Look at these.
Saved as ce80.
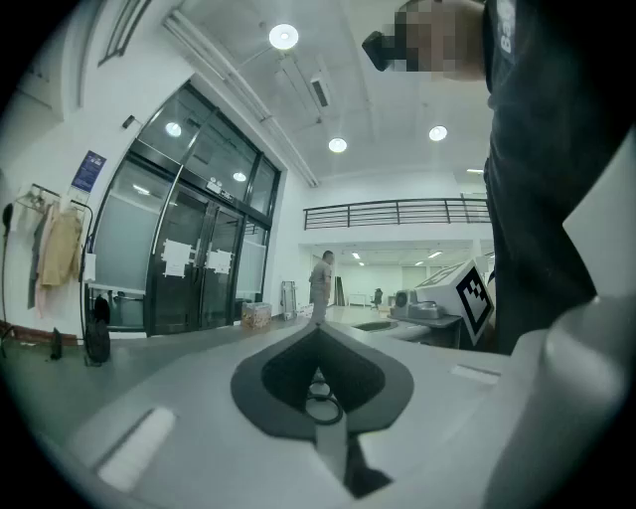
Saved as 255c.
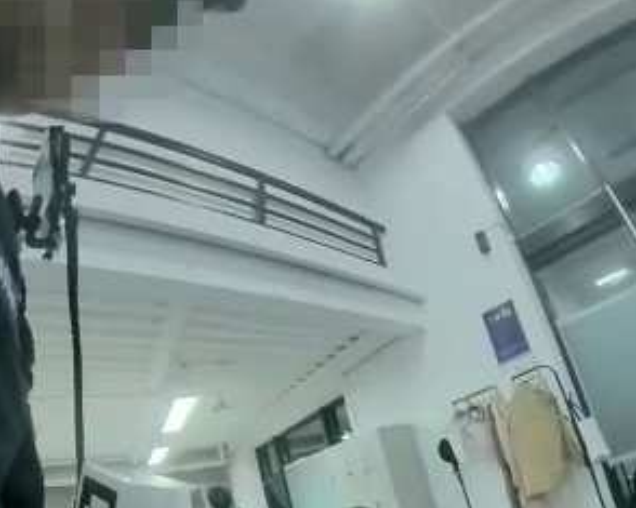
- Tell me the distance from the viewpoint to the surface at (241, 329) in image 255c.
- 287 centimeters.
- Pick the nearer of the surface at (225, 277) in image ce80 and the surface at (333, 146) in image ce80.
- The surface at (225, 277) in image ce80.
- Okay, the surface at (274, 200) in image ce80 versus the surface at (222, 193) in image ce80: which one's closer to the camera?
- The surface at (222, 193) in image ce80.
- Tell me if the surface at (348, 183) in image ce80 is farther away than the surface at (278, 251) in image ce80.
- Yes.
